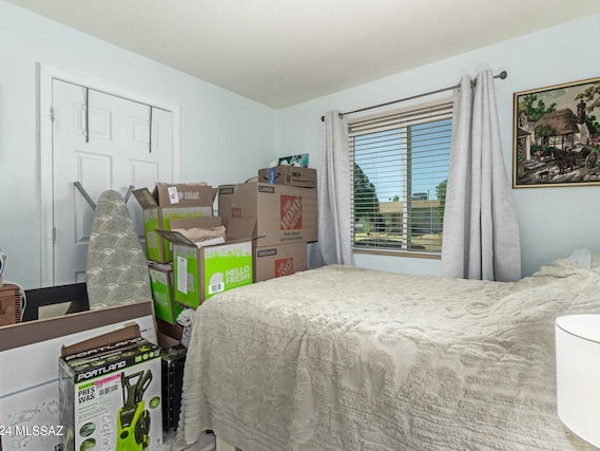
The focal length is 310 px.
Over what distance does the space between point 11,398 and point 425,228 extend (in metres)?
2.75

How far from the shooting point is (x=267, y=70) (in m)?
2.67

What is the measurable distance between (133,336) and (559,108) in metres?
2.99

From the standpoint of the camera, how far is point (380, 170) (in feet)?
9.61

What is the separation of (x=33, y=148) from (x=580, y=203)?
3.49m

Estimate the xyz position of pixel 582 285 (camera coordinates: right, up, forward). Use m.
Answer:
(1.02, -0.22, 1.09)

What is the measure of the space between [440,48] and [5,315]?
3118 millimetres

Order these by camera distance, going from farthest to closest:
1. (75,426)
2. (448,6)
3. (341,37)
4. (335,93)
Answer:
(335,93)
(341,37)
(448,6)
(75,426)

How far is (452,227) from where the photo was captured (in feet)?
7.45

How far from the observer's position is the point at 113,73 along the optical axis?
235 centimetres

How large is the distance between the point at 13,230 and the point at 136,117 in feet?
3.66

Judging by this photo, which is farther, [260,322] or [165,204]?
[165,204]

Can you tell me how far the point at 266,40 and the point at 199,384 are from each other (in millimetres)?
2216

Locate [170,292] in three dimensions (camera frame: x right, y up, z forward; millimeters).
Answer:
(-852, -438, 2095)

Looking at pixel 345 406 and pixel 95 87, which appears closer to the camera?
pixel 345 406

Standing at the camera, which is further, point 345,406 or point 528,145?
point 528,145

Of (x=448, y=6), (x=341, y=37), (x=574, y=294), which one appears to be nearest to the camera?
(x=574, y=294)

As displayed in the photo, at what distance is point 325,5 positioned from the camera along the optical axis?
1.83 meters

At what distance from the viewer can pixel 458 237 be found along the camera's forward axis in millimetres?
2250

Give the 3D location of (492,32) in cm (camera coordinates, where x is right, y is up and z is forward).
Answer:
(132, 131, 208)

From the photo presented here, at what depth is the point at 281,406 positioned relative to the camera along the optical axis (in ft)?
4.17

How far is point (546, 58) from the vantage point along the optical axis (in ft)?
6.71

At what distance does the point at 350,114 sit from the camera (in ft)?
10.0
